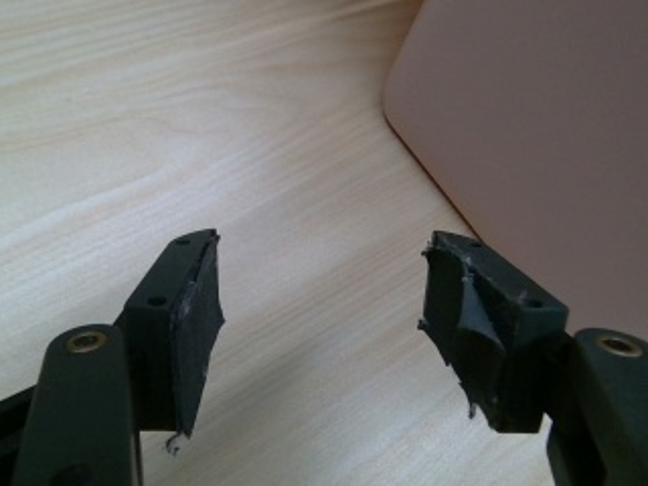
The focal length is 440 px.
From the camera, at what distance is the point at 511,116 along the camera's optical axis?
147mm

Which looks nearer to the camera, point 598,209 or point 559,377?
point 559,377

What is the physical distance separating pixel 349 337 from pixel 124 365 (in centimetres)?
10.1

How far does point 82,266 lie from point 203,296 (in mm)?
80

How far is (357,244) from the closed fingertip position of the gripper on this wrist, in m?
0.06

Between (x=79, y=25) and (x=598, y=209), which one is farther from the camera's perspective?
(x=79, y=25)

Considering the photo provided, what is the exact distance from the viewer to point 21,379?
12.4cm

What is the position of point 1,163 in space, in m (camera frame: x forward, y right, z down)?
(0.145, -0.114, -0.028)

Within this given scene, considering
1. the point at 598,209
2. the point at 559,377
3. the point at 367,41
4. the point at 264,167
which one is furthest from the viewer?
the point at 367,41

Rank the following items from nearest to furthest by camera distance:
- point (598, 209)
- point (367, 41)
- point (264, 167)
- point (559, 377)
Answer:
1. point (559, 377)
2. point (598, 209)
3. point (264, 167)
4. point (367, 41)

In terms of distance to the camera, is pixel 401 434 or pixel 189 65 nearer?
pixel 401 434

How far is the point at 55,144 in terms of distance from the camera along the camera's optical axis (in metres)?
0.15

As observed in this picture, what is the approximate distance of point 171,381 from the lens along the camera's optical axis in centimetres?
7.1

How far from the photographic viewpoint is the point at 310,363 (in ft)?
0.48

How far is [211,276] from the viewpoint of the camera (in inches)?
3.62

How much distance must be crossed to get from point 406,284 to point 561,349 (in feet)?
0.31

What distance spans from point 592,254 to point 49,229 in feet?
0.59

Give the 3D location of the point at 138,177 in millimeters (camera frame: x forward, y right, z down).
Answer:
(157, -69, -24)

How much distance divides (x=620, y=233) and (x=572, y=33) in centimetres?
5.9

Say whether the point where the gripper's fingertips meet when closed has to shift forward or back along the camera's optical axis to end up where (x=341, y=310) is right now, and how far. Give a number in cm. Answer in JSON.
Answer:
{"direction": "forward", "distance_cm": 4.3}

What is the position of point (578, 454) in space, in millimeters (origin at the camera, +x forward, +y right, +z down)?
(69, 38, 32)

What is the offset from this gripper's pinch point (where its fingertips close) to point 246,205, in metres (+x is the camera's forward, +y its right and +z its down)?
(0.051, -0.030, -0.022)

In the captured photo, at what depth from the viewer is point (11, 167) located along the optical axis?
0.479 feet

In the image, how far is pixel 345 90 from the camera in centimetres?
20.0

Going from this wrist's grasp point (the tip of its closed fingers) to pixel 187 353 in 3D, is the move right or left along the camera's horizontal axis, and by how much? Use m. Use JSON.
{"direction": "left", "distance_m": 0.024}

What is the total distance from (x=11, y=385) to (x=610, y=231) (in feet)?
0.61

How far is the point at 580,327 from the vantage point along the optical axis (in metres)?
0.16
